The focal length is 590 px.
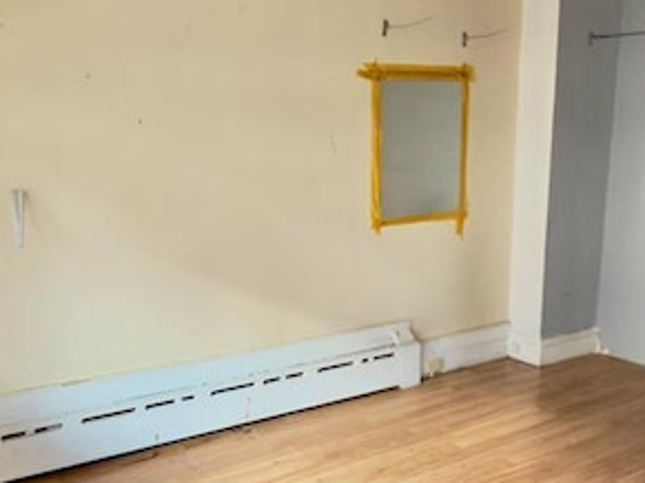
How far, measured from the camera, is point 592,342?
13.1 feet

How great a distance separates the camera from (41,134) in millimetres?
2110

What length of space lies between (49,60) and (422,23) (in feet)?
6.31

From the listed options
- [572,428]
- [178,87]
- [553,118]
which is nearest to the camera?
[178,87]

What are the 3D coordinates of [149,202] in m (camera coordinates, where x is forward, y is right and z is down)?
(2.41, -0.74, -0.16)

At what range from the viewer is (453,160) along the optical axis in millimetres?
3441

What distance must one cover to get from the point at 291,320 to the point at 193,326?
1.71 feet

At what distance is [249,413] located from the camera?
276cm

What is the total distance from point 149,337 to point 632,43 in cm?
315

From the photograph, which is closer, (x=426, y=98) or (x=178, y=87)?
(x=178, y=87)

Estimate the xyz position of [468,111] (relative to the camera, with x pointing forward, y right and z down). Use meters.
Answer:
(3.44, 0.76, -0.72)

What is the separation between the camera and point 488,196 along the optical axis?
11.9 ft

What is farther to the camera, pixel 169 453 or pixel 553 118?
pixel 553 118

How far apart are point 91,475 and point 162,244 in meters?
0.97

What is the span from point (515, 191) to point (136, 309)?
238 centimetres

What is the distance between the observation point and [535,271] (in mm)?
3714

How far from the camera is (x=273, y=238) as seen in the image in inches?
111

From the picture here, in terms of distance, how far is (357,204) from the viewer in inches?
121

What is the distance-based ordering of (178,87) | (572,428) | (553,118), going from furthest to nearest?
1. (553,118)
2. (572,428)
3. (178,87)

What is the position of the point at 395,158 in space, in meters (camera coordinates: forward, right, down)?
(3.18, 0.34, -0.43)

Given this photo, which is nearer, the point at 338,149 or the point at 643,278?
the point at 338,149

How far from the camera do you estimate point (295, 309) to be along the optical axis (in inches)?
115

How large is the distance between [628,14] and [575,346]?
194 centimetres
